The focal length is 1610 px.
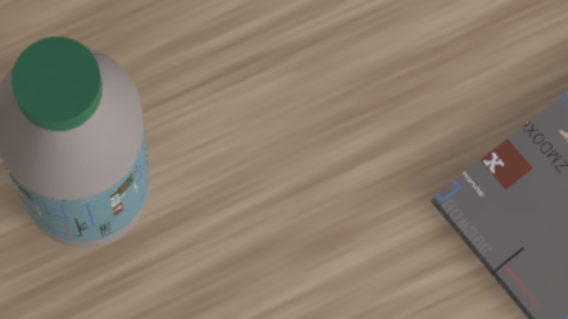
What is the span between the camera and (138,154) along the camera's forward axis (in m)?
0.601

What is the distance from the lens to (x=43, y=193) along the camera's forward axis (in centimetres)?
58.9

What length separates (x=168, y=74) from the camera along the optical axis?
710 mm

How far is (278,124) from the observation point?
70.7 cm

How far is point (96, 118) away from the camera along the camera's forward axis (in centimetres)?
55.8

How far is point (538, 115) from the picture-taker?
0.706 meters
